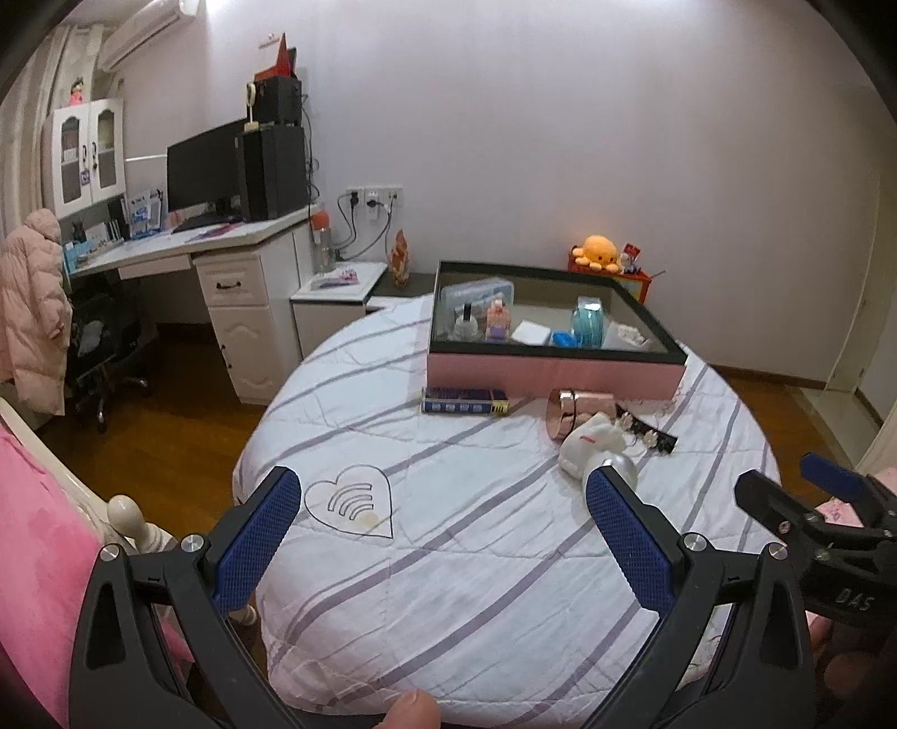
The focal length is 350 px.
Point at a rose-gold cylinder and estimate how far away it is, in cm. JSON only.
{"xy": [581, 410], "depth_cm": 26.9}
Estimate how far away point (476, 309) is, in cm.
39.1
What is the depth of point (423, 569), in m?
0.189
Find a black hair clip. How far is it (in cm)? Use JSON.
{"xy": [651, 435], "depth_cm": 27.5}
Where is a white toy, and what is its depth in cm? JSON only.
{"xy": [589, 446], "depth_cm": 23.3}
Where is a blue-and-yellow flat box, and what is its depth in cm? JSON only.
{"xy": [464, 401], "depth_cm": 31.1}
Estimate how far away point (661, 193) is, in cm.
116.4
